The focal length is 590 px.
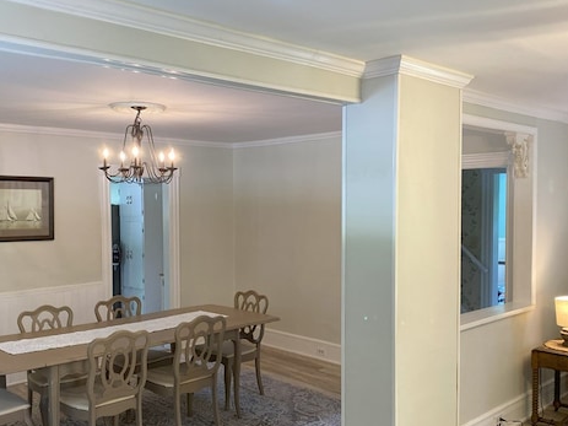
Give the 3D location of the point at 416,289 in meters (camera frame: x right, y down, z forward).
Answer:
(0.69, 0.40, 3.05)

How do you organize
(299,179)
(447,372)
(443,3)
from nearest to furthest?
(443,3) → (447,372) → (299,179)

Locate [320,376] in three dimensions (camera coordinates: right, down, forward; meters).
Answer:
(0.35, 1.57, 5.60)

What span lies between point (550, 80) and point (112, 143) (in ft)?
13.5

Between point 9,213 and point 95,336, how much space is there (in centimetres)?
187

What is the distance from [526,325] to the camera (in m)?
4.43

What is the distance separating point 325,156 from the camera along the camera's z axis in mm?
6068

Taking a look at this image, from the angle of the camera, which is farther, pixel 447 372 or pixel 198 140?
pixel 198 140

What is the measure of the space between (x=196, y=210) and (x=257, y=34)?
4.34 m

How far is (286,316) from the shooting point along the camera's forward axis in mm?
6524

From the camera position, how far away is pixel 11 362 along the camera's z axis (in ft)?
11.1

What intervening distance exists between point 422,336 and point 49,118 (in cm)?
349

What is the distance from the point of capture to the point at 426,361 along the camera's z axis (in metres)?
3.14

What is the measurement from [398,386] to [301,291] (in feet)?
11.2

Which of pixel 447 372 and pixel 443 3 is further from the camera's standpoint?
pixel 447 372

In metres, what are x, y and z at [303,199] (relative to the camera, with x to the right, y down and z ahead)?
(0.21, -0.14, 6.29)

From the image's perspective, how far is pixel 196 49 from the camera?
2.33 m

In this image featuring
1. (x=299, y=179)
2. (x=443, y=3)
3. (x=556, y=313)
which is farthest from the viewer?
(x=299, y=179)

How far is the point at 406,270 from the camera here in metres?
2.99

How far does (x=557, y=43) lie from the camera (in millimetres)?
2668

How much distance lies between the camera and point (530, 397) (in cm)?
448

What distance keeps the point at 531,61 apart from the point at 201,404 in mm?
3533
